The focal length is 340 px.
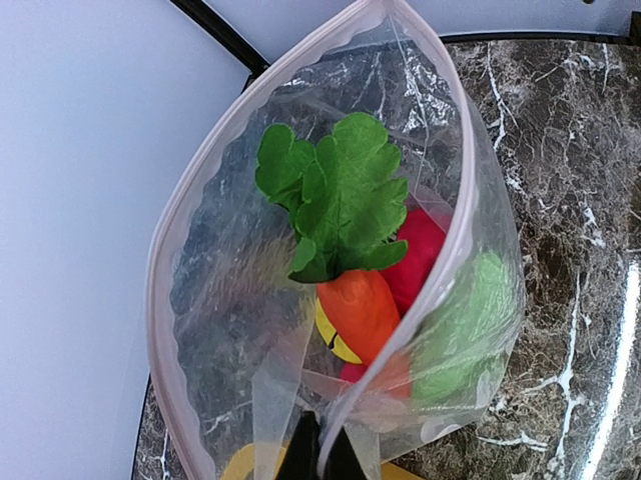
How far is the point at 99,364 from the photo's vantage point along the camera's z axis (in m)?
0.495

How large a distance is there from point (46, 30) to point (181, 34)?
0.264m

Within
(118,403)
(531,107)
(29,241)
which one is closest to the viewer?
(531,107)

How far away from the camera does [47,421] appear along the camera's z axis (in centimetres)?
40.8

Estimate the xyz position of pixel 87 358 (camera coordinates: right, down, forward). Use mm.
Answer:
(-384, 200, 477)

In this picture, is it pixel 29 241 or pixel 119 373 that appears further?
pixel 119 373

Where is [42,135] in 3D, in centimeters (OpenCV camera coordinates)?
(-40.2, -15.8, 38.5)

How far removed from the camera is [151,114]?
1.746 ft

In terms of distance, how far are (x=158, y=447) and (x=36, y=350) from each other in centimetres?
26.7

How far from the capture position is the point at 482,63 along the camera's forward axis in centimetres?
37.8

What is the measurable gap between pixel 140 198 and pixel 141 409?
40.7 cm

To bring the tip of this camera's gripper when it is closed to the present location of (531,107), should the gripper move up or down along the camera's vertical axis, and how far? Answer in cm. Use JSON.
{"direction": "up", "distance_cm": 21.2}

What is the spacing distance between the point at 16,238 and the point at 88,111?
0.744 feet

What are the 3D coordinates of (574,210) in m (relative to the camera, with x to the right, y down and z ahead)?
(0.265, -0.031, 0.276)

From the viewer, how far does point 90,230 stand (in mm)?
474

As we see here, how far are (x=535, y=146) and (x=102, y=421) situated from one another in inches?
31.24

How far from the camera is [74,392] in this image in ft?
1.491

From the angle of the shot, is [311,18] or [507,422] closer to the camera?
[507,422]

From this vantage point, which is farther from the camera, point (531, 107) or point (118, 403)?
point (118, 403)

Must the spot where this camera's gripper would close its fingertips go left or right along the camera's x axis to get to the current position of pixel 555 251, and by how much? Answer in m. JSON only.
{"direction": "right", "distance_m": 0.236}

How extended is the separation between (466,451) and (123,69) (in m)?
0.711

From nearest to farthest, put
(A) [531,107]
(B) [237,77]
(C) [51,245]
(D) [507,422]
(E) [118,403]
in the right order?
(D) [507,422], (A) [531,107], (C) [51,245], (E) [118,403], (B) [237,77]

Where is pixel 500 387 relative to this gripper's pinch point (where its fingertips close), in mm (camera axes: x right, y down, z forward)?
(176, 85, 181)

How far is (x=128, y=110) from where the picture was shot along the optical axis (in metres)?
0.495

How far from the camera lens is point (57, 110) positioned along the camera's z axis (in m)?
0.397

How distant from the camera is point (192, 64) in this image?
0.578 m

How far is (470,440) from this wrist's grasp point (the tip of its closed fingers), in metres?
0.270
